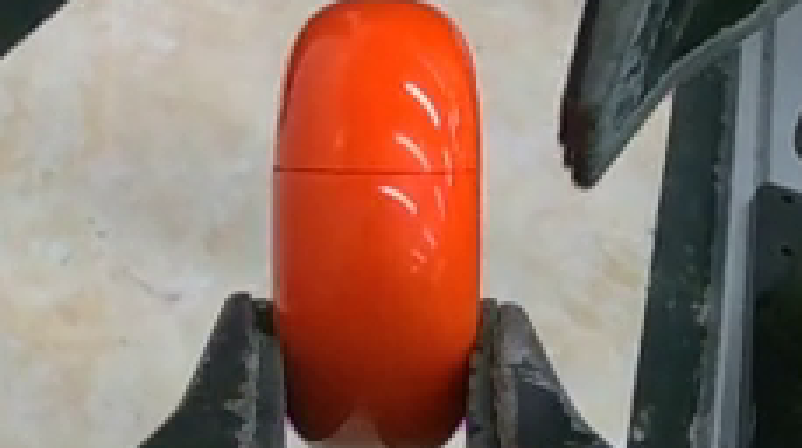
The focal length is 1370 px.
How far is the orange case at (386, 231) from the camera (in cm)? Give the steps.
Physical span ≈ 1.9 cm
Edges: (274, 231), (478, 231)
Apparent span = 478 − 274 = 204 px
Distance from the camera = focal length × physical span ÷ apparent span = 1370 × 1.9 ÷ 204 = 12.8 cm
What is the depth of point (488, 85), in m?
0.671
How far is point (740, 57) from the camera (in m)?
0.760
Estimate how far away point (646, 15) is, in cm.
15.4
